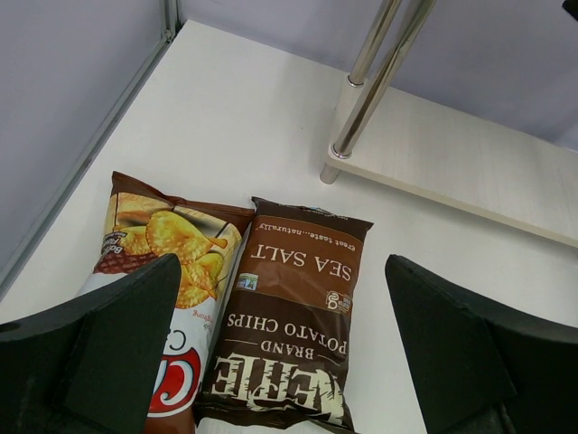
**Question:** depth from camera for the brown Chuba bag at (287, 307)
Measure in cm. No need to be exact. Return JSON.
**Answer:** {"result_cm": 38}

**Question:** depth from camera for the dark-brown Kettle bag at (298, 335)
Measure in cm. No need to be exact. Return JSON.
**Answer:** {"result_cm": 37}

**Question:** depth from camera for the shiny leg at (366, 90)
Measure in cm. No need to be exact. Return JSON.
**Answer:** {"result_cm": 40}

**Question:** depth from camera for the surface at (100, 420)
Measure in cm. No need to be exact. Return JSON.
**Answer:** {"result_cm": 9}

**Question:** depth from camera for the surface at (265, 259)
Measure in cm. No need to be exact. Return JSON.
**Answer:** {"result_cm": 41}

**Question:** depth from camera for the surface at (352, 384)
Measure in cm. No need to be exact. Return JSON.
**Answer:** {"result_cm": 41}

